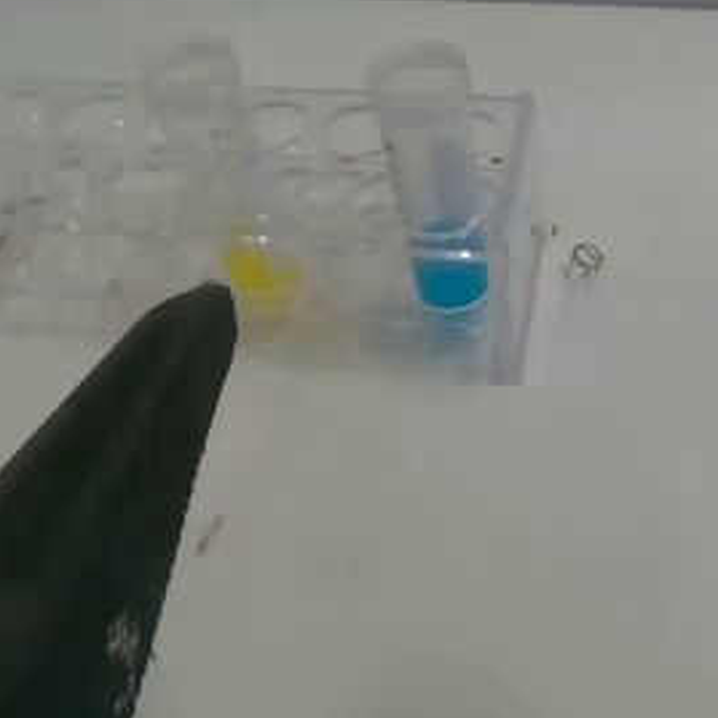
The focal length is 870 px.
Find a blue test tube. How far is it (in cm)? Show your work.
Location: (419, 73)
Endpoints: (394, 190), (478, 174)
Size in the image = √((478 − 394)² + (190 − 174)²) = 86 px
True size ≈ 2.8 cm
Depth = focal length × true size / size in the image = 870 × 2.8 / 86 = 28.3 cm
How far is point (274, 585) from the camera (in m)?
0.295
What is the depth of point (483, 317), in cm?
33.7
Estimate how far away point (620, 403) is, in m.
0.328
